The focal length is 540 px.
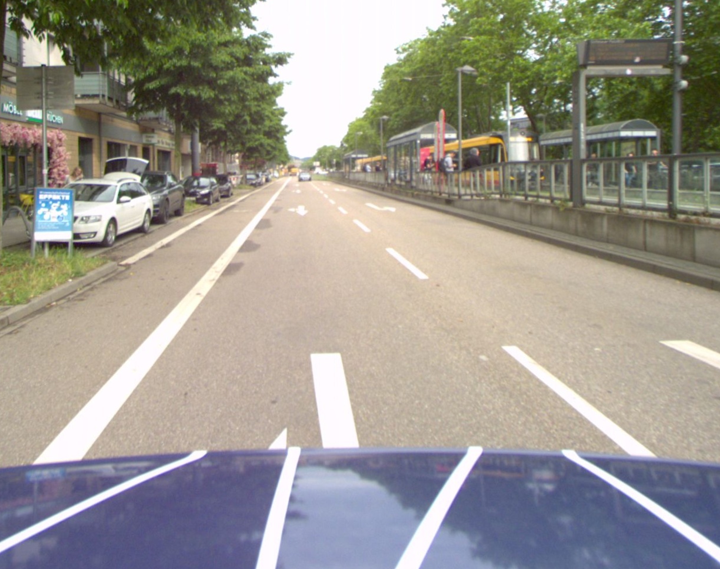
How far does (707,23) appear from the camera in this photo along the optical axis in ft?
102

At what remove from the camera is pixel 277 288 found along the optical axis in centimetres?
791

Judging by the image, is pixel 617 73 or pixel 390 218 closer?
pixel 617 73

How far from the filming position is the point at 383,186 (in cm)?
3309

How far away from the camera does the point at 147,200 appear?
1382 centimetres

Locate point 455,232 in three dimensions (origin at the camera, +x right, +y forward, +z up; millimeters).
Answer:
(2280, 13856, 1371)

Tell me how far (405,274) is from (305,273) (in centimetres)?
163

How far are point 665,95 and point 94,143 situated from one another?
4056 centimetres

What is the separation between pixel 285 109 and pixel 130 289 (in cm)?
4542

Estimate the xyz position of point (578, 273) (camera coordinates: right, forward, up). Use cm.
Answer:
(322, 869, 24)

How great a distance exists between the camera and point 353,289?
784 cm

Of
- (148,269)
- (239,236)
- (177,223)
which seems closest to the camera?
(148,269)

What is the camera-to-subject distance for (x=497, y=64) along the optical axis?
131 ft

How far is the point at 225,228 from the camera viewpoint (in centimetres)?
1579

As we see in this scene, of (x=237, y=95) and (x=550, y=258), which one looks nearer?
(x=550, y=258)

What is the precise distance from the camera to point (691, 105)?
3461 centimetres

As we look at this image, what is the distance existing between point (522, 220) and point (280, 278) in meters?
6.83

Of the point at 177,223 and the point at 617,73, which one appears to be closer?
the point at 617,73

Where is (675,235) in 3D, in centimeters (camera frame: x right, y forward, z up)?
(431, 808, 76)

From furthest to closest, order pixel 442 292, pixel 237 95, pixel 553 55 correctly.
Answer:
pixel 553 55 > pixel 237 95 > pixel 442 292

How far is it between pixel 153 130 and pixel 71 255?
24.1 metres

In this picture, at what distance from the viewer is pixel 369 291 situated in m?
7.67

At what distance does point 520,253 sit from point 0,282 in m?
8.72
